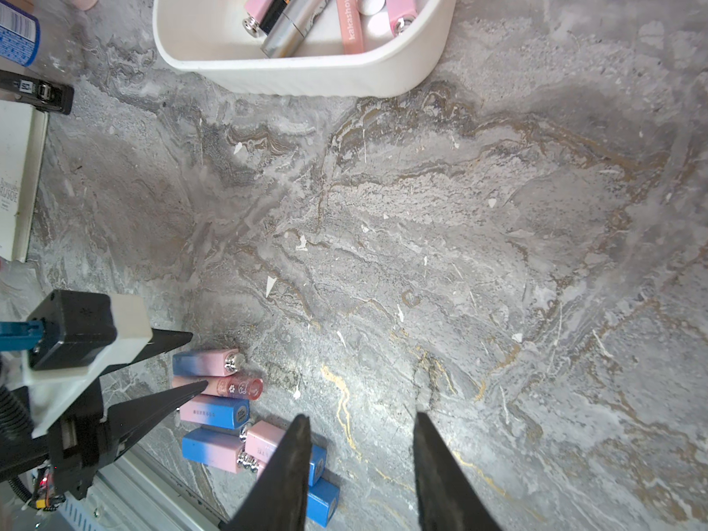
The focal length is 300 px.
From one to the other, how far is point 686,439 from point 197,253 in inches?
15.77

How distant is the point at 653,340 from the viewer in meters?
0.168

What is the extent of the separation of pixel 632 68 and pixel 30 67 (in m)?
0.619

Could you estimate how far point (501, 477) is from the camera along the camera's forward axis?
0.200 metres

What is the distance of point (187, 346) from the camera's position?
0.325m

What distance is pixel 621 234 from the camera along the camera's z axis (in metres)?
0.174

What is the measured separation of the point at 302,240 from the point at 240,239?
72 millimetres

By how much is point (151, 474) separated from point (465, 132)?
1.514ft

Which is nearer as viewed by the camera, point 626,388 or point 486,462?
point 626,388

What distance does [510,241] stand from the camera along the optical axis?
199 millimetres

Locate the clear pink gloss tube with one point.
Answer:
(236, 387)

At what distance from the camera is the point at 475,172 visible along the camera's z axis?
20.8 cm

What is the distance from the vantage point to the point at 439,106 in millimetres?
219

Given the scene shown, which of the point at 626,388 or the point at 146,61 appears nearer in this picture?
the point at 626,388

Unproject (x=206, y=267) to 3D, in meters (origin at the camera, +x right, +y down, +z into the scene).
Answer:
(-0.153, 0.001, 0.315)

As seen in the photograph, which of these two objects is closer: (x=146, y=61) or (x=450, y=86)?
(x=450, y=86)

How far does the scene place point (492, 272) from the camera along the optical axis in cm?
20.3

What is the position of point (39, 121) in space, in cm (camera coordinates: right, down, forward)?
(-45.8, -19.6, 44.5)
